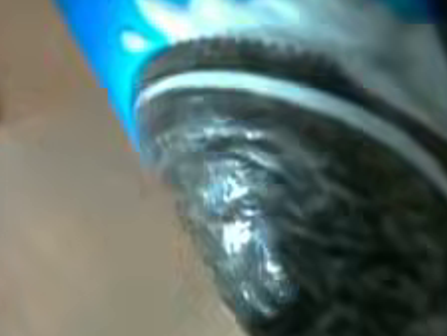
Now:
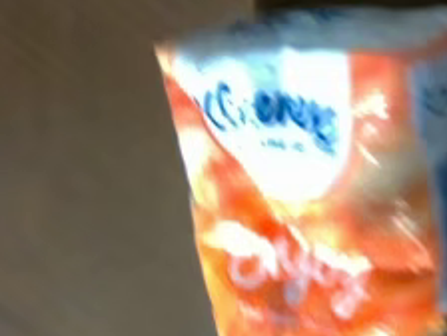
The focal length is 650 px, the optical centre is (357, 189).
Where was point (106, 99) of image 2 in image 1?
out of view
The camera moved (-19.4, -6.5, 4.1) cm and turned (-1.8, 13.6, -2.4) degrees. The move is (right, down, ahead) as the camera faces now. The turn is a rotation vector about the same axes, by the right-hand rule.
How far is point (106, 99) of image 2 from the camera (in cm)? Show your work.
In image 1: out of view, so can't triangulate
Depth ≈ 17.0 cm
